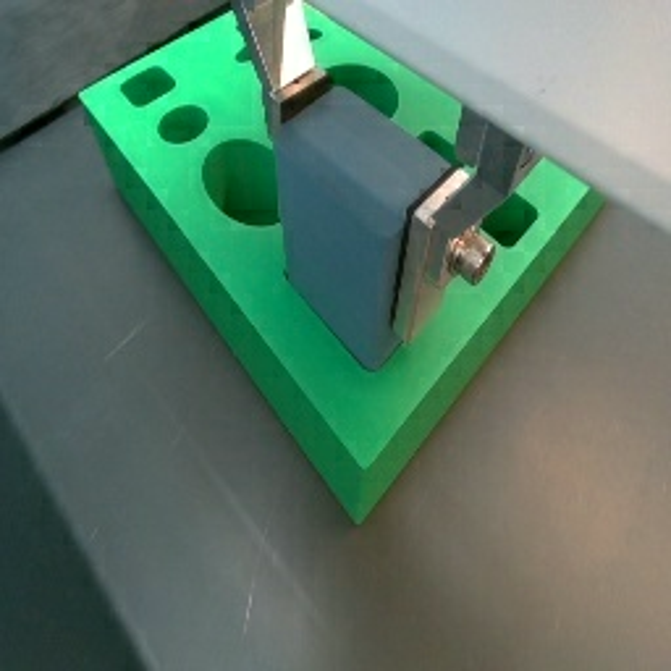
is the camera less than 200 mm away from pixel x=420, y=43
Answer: yes
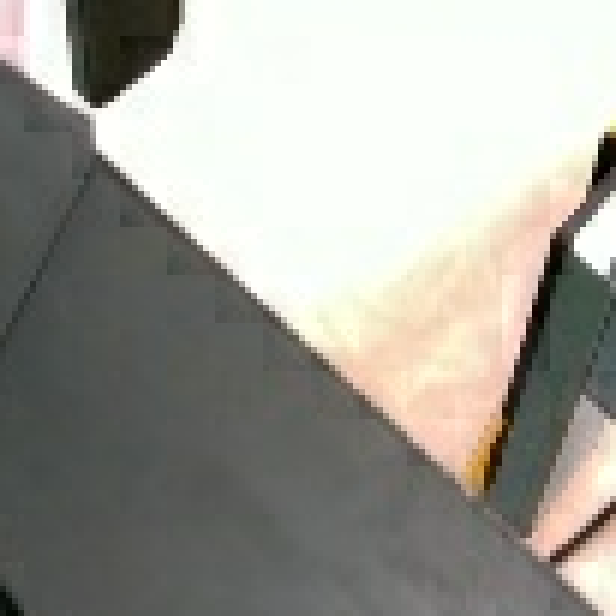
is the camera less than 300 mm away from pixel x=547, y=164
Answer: no
